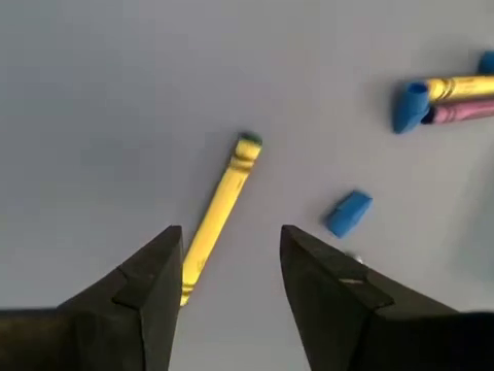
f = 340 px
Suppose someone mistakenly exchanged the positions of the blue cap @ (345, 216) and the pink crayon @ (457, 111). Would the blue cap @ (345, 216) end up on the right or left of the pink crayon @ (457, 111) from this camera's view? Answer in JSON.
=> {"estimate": "right"}
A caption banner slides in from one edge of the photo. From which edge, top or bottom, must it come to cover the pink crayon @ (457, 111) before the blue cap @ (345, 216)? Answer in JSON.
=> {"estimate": "top"}
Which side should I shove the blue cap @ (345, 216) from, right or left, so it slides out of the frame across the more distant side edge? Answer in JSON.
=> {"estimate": "right"}
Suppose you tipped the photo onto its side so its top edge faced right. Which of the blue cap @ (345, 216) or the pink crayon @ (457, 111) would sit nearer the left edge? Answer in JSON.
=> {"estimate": "the blue cap"}
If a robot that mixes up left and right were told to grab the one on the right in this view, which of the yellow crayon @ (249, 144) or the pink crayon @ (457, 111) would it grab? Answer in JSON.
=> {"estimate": "the yellow crayon"}
